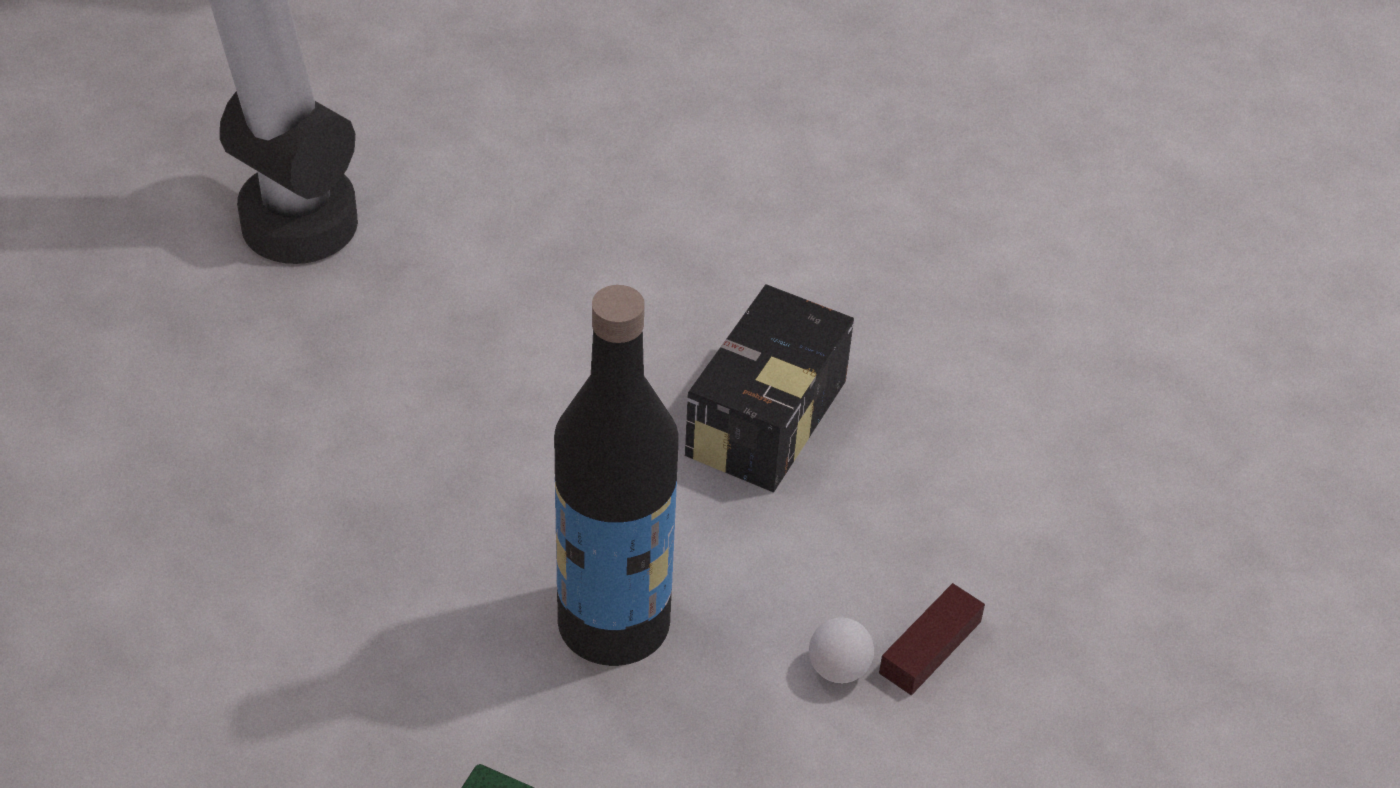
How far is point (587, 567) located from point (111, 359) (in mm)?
459

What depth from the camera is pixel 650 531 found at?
1299 mm

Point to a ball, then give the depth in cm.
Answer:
[841, 650], 136.0 cm

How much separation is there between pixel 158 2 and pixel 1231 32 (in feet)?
3.13

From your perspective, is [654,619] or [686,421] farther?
[686,421]

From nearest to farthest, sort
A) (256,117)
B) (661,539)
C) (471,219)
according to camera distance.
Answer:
1. (661,539)
2. (256,117)
3. (471,219)

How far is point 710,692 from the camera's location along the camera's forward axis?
1.38m

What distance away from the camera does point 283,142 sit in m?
1.56

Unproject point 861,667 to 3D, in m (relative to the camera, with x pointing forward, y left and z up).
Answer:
(1.366, -0.105, -0.178)

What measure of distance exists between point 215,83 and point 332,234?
0.24m

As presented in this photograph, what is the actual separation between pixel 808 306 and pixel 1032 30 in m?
0.48

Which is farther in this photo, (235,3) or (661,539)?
(235,3)

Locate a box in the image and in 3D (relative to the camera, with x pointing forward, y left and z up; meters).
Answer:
[768, 387], at (1.473, -0.048, 0.005)

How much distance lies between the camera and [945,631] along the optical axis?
139.6cm

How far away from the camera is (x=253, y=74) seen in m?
1.51

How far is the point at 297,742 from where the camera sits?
1342 mm

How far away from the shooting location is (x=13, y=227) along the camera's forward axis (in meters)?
1.65

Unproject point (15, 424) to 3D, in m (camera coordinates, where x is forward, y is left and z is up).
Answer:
(1.515, 0.493, -0.022)

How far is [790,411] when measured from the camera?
1.46m
